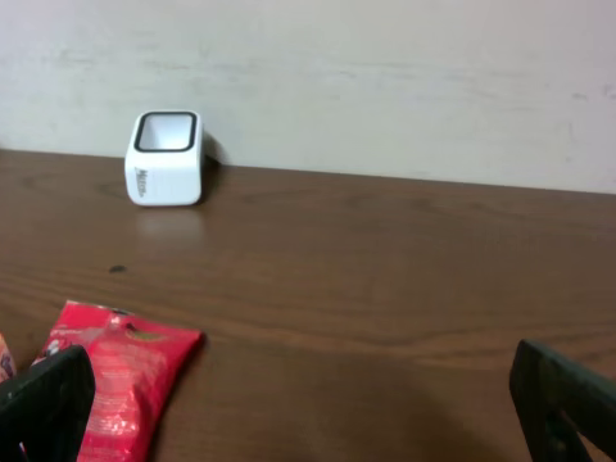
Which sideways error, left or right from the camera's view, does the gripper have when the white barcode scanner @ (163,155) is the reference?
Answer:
right
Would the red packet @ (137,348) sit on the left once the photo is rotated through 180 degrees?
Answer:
no
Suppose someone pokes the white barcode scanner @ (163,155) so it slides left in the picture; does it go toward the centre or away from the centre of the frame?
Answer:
away from the centre
